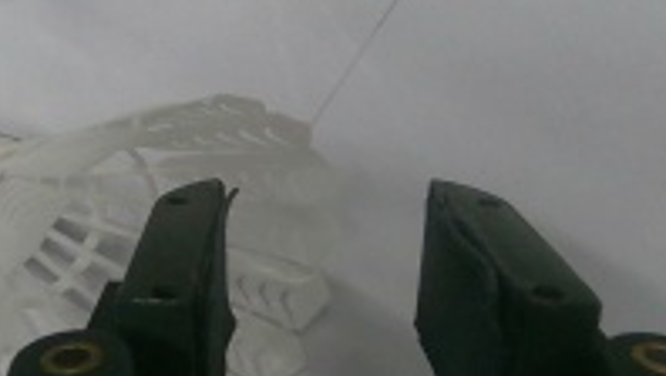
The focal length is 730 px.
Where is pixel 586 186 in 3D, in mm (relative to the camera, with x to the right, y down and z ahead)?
(45, 0, 135)

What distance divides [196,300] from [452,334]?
3.2 cm

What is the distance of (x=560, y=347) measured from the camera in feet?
0.243

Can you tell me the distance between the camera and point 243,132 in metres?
0.132

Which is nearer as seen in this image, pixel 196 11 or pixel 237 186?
pixel 237 186

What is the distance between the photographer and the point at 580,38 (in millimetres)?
146

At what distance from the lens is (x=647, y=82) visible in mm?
141

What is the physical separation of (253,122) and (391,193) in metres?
0.029

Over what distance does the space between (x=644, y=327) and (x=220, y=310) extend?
0.075 metres

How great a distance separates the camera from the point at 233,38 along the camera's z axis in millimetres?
155

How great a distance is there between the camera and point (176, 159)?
0.428 ft

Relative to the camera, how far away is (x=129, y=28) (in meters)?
0.159

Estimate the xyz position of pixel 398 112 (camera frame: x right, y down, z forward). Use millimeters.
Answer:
(12, -14, 144)

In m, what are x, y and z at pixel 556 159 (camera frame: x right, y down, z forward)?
(0.040, -0.005, 0.137)

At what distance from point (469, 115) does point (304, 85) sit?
33 millimetres

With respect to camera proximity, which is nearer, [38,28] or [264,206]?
[264,206]

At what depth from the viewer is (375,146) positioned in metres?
0.142

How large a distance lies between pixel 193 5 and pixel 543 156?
0.079m

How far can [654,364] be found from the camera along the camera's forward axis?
2.80 inches

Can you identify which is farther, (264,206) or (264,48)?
(264,48)
